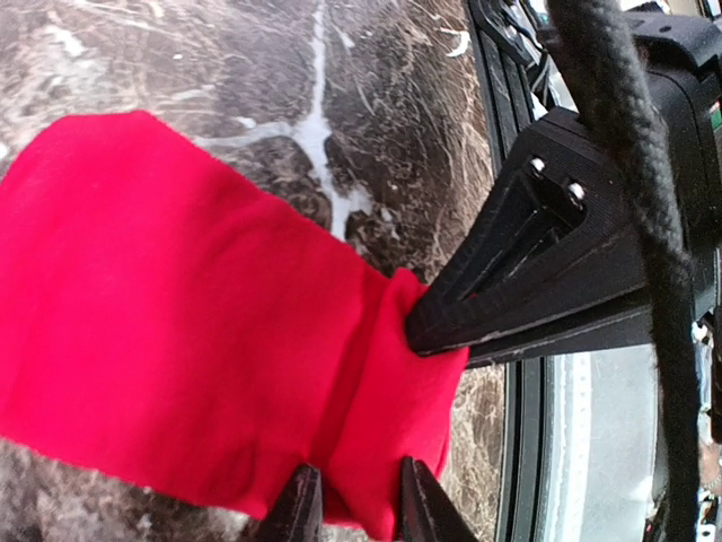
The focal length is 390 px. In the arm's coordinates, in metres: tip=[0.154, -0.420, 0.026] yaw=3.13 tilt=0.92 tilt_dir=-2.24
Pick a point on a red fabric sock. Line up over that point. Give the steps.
Red fabric sock: pixel (199, 344)
Where the gripper would land: (359, 474)
Offset right in the picture ≈ -0.038 m
Offset up in the picture ≈ 0.033 m
Picture right, in the arm's axes = (cos(yaw), sin(yaw)) = (cos(3.13), sin(3.13)) = (-1.000, 0.012)
Picture up, in the arm's axes = (-sin(yaw), cos(yaw)) = (-0.012, -1.000)
Move = offset right * picture right + offset up * picture up = -0.038 * (-1.000, 0.012) + 0.033 * (-0.012, -1.000) = (0.038, -0.033) m
Target = tip + move = (0.154, -0.420) + (0.038, -0.033) = (0.192, -0.453) m
Length of the move = sqrt(0.038^2 + (-0.033)^2) = 0.050 m
Lined up before the move (within 0.02 m)? 0.050 >= 0.02, so no
